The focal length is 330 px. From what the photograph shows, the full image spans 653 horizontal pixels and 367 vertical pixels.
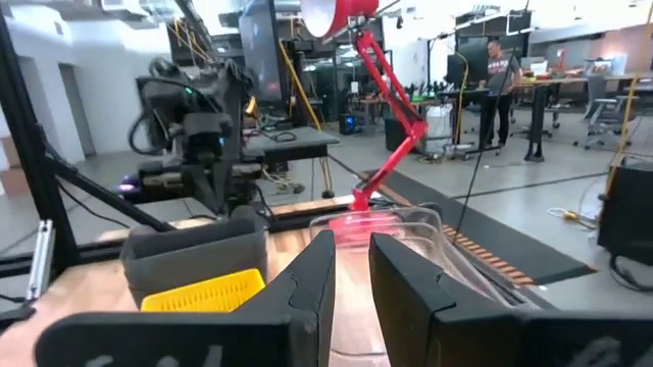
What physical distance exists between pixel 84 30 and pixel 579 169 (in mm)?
6806

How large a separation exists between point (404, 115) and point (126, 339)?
0.73 metres

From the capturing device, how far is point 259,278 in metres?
0.45

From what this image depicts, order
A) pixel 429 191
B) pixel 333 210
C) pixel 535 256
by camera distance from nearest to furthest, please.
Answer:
pixel 333 210, pixel 535 256, pixel 429 191

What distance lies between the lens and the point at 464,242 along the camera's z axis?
2325mm

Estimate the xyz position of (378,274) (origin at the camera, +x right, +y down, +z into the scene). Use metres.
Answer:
(0.015, 0.024, 0.089)

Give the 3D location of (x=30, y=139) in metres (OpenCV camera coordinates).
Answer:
(-0.541, -0.086, 0.602)

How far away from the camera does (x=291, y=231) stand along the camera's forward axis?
30.16 inches

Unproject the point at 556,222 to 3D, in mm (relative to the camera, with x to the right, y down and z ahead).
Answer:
(1786, 286, 2510)

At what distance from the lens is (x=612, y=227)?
1.95 m

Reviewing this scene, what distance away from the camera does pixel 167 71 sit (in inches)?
19.47

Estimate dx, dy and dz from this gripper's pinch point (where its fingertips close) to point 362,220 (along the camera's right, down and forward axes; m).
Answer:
(0.071, 0.055, 0.584)

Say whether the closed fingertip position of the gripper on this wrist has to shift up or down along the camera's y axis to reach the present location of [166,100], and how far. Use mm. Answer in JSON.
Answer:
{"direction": "up", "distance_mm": 141}

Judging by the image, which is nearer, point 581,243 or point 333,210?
point 333,210

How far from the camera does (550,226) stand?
8.020 ft

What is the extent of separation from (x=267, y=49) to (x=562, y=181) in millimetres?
3513

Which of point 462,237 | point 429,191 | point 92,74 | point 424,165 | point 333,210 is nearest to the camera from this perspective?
point 333,210

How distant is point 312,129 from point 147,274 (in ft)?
3.28

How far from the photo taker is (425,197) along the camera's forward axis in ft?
10.59

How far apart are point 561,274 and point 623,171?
26.67 inches

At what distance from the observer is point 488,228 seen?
2.49m

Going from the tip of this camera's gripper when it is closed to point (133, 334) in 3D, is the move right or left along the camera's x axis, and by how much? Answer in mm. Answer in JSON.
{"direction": "left", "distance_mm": 31}

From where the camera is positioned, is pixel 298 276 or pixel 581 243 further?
pixel 581 243

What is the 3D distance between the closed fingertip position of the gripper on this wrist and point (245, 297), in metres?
0.39

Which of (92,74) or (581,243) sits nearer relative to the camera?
(581,243)

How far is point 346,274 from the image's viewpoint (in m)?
0.57

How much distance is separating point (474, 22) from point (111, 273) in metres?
5.58
